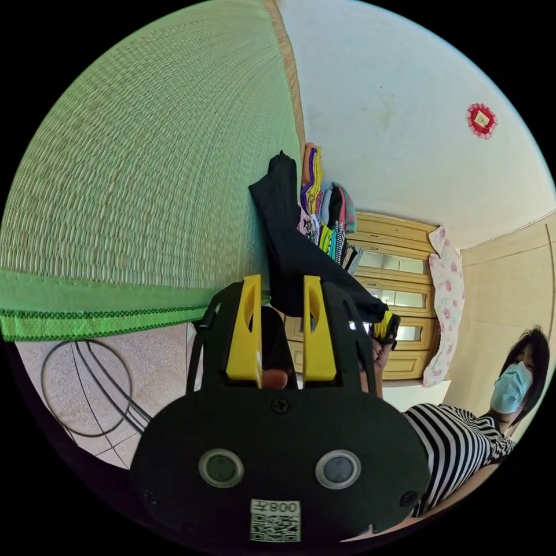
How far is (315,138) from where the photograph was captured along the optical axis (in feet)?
2.849

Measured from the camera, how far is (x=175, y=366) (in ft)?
2.613

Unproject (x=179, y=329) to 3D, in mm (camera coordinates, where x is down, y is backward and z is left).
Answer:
(267, -835, 594)

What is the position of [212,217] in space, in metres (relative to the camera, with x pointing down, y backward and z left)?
(-0.076, -0.169, 0.078)

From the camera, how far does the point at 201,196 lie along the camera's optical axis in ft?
0.476

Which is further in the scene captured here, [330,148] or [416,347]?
[416,347]

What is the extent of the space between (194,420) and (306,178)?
44.86 inches

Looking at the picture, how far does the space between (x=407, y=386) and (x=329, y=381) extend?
8.128 feet

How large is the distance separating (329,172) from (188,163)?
1.503 meters

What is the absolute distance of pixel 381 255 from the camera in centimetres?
170.1

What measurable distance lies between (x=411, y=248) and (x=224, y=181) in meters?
2.227

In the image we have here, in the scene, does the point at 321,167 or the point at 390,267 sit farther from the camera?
the point at 390,267

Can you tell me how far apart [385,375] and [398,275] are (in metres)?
1.250

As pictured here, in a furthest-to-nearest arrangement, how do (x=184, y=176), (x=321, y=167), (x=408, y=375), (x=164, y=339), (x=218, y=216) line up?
1. (x=408, y=375)
2. (x=321, y=167)
3. (x=164, y=339)
4. (x=218, y=216)
5. (x=184, y=176)

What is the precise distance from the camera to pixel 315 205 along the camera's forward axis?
1311 mm

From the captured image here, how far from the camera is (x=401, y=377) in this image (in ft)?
5.105

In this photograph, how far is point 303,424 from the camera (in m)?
0.042

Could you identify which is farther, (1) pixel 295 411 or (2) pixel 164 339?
(2) pixel 164 339

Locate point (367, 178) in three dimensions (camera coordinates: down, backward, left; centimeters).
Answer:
(-97.0, -118.7, -79.8)

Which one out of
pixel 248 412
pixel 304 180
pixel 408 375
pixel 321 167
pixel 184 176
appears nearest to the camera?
pixel 248 412

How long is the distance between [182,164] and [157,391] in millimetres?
1066

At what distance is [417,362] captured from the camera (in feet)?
4.987

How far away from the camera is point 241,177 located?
0.706ft
